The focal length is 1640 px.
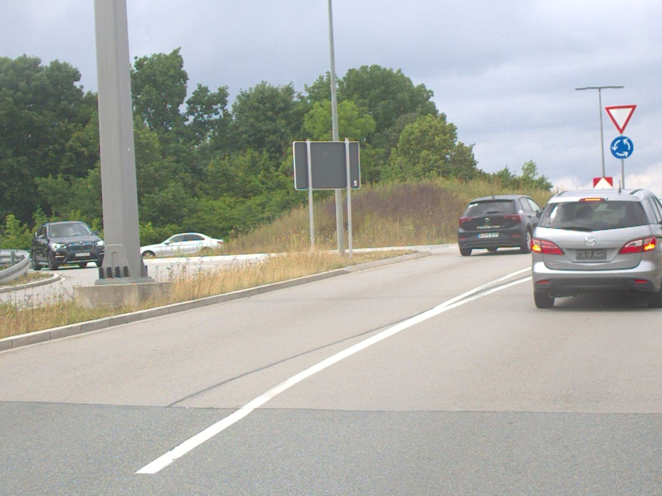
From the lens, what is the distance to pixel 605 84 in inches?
1601

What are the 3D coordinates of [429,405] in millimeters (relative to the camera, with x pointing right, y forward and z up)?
(780, 12930, -1234)

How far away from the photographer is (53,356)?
16.9 m

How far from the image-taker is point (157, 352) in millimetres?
17452

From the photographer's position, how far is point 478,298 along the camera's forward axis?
82.9ft

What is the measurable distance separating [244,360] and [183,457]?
6087 mm

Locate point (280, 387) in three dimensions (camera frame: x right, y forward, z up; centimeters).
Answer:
(-43, 1410, -120)

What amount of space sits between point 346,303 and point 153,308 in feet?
11.0

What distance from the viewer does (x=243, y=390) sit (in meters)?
14.1

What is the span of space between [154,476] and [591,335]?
9.87m

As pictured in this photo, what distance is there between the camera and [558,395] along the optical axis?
1353 centimetres

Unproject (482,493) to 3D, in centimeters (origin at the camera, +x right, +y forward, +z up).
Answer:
(85, 916, -137)

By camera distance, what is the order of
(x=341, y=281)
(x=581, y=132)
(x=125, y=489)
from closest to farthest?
(x=125, y=489), (x=341, y=281), (x=581, y=132)

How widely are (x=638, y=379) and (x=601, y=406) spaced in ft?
6.47

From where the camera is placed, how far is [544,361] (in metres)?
16.1

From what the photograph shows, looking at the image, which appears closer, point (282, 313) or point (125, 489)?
point (125, 489)

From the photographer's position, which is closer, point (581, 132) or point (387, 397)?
point (387, 397)

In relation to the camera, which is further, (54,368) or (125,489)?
(54,368)

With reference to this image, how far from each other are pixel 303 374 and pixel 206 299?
30.7ft

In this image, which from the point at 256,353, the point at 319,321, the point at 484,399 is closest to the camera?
the point at 484,399

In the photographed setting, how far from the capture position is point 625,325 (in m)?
20.2

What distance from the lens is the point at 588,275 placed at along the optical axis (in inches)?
832

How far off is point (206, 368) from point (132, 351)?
1.98m
